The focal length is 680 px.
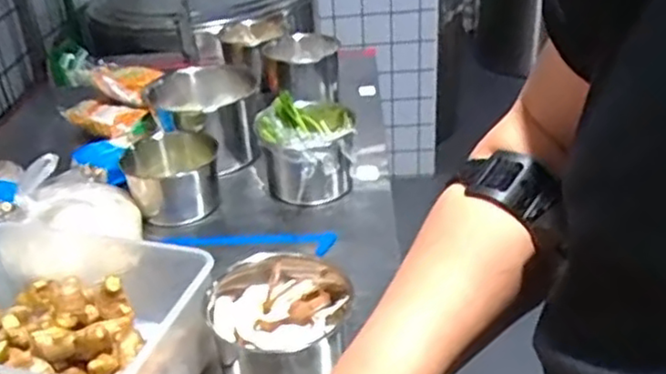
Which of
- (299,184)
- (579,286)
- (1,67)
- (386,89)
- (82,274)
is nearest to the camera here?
(579,286)

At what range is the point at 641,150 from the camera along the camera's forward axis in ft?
0.790

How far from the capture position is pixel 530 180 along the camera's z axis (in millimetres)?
405

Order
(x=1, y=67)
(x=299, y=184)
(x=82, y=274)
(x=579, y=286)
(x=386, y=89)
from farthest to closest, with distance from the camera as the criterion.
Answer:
(x=386, y=89)
(x=1, y=67)
(x=299, y=184)
(x=82, y=274)
(x=579, y=286)

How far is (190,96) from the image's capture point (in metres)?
1.228

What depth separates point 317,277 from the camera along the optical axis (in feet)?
2.467

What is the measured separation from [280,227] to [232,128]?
19.7cm

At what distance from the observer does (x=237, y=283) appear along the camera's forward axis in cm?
73.5

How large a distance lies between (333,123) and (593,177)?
2.612ft

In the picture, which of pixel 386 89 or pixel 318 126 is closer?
pixel 318 126

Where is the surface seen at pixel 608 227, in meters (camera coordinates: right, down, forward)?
(0.099, 0.015, 0.253)

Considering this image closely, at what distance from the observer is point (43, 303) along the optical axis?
0.812 m

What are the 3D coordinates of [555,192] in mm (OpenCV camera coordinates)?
(127, 3, 399)

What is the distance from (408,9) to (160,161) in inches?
54.34

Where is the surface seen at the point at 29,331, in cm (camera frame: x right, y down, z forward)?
(-34.2, 16.3, 73.6)

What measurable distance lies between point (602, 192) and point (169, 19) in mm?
1453

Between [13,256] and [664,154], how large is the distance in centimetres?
78.5

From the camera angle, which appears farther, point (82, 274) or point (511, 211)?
point (82, 274)

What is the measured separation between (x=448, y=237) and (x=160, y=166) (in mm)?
764

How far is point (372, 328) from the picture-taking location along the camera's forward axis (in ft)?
1.297

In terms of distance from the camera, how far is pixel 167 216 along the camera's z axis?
987mm

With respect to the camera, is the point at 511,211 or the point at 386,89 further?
the point at 386,89

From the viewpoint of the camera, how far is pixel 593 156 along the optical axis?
0.860ft
